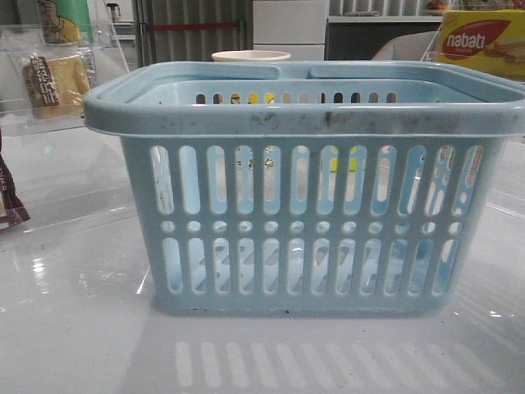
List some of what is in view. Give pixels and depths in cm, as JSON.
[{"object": "packaged bread in clear wrapper", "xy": [57, 88], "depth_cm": 53.5}, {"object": "green cartoon drink bottle", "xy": [67, 22], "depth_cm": 56.2}, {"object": "clear acrylic display shelf", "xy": [57, 168], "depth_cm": 66.8}, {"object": "grey armchair", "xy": [413, 45], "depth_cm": 163.6}, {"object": "yellow nabati wafer box", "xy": [490, 42], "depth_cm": 58.9}, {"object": "yellow popcorn paper cup", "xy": [249, 56], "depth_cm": 68.0}]
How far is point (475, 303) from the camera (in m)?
0.356
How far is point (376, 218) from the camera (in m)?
0.291
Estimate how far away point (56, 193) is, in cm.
57.6
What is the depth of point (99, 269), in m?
0.406
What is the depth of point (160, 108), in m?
0.239
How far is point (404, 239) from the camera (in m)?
0.300
